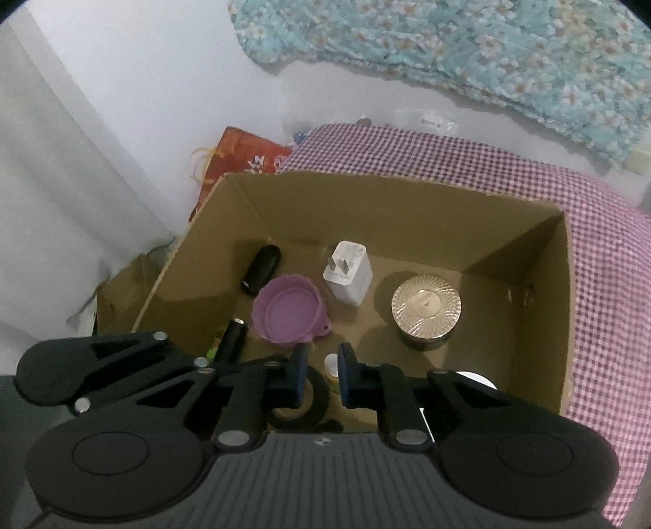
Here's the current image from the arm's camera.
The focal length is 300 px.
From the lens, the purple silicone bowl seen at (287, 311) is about 303 mm away.
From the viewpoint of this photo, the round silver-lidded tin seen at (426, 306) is 235 mm away.
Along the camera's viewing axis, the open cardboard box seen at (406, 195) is 226 mm out.
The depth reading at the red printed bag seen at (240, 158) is 771 mm.
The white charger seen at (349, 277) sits 262 mm from the camera.
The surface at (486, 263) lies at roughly 253 mm from the camera.
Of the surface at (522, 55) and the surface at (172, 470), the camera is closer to the surface at (172, 470).
